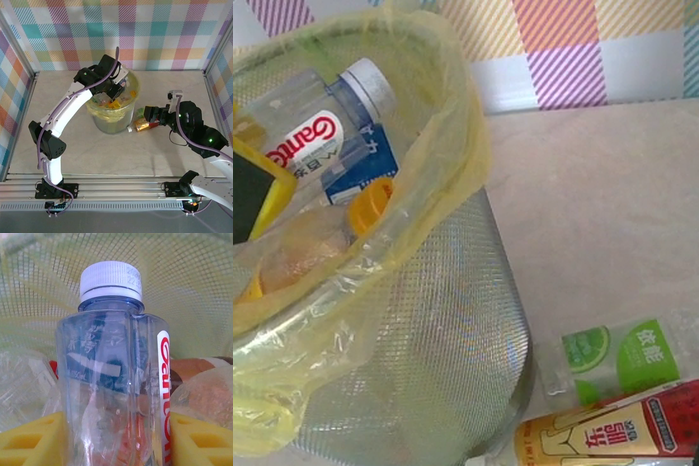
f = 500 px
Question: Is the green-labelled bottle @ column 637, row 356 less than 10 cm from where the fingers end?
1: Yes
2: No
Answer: 2

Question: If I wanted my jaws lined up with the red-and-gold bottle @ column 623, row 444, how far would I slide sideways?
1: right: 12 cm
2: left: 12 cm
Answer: 1

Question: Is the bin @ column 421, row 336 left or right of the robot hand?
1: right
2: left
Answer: 2

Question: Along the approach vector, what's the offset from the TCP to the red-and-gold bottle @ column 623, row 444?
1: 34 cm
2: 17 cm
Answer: 2

